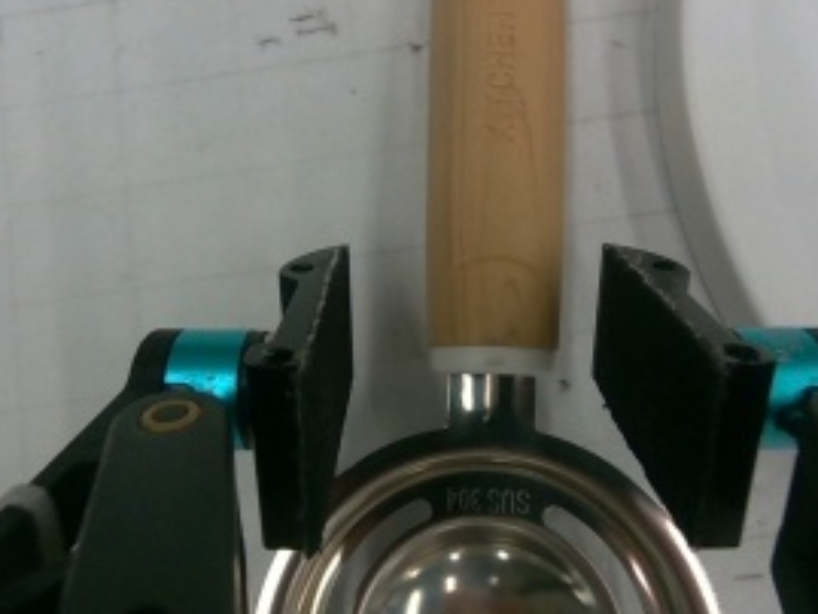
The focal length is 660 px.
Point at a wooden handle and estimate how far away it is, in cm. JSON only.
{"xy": [494, 253], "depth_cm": 10.0}
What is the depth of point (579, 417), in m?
0.12
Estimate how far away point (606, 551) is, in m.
0.10
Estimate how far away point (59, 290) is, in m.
0.13
